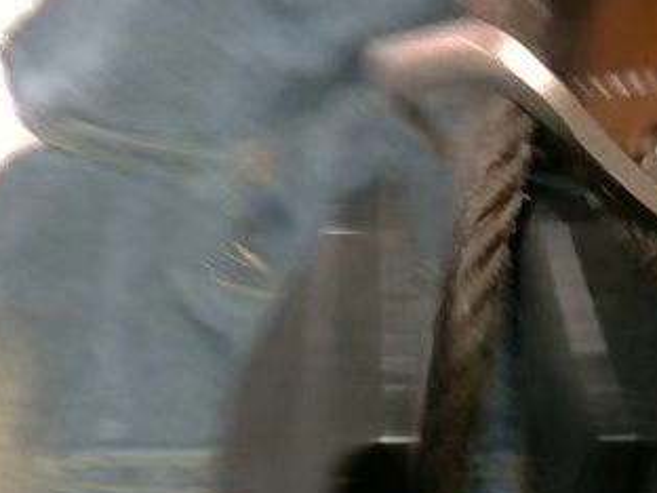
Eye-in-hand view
Can you tell me whether the spot at (554,142) or the spot at (253,462) is closer to the camera? Reply in plain English.
Answer:
The spot at (253,462) is in front.
Of the spot at (342,331) and the spot at (649,81), which is a longer way from the camera? Reply in plain English.
Answer:
The spot at (649,81) is further away.
Work out how far the buckle @ (556,110) is from the camera's viewpoint. Reply in plain English.
Answer:
Approximately 8.5 cm.
camera to the spot at (104,304) distance pls
Reply in plain English.
Answer:
It's about 24.3 cm away.
Does the camera see the spot at (651,108) from a shorter distance than the spot at (116,102)?
Answer:
yes
